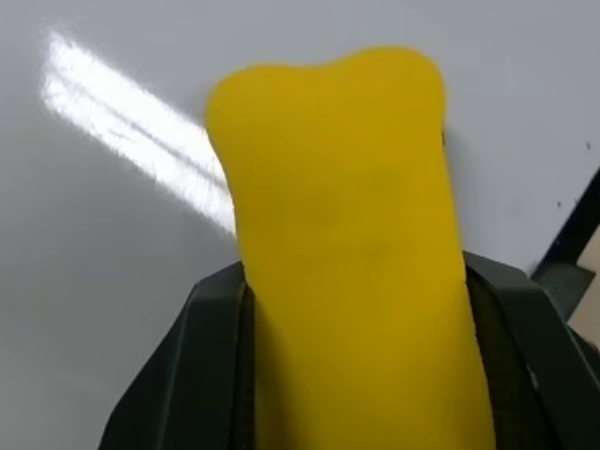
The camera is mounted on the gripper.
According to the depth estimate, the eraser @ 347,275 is 8.8 cm from the camera.
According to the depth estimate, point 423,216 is 9.1 cm from the camera.
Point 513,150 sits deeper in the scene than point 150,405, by 4.4 cm.
